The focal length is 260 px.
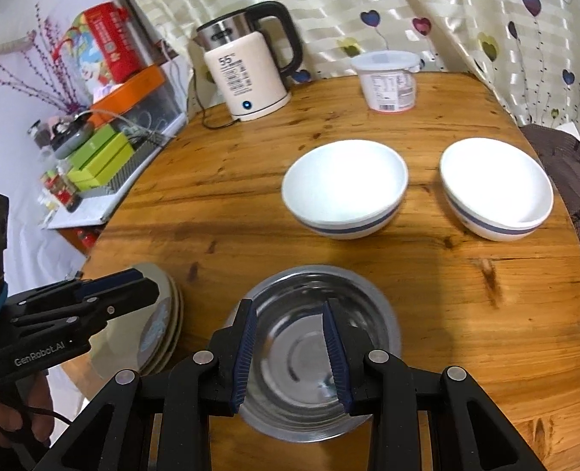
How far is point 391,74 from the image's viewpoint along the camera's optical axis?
1.032ft

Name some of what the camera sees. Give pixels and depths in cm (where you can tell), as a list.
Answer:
- steel bowl (317, 359): 18.9 cm
- heart-print curtain (459, 12)
- lidded white tub (390, 81): 32.5 cm

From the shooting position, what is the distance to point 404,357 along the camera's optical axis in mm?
169

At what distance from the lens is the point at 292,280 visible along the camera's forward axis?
202mm

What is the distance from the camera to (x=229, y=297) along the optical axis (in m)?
0.257

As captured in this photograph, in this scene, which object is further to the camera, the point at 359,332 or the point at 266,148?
the point at 266,148

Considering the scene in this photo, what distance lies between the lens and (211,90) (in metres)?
0.696

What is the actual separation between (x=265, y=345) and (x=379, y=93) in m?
0.383

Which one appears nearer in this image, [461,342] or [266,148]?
[461,342]

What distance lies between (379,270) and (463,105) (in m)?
0.358

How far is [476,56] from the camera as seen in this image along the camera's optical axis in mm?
354

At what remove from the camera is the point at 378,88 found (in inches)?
13.62

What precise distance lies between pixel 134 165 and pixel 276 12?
0.517 meters

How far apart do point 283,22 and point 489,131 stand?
41.7 cm

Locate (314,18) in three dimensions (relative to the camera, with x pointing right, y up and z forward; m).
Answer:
(0.058, 0.502, 0.454)

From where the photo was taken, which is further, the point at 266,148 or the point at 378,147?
the point at 266,148

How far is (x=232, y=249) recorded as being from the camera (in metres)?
0.298

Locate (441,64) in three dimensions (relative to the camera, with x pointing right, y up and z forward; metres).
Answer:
(0.375, 0.424, 0.469)
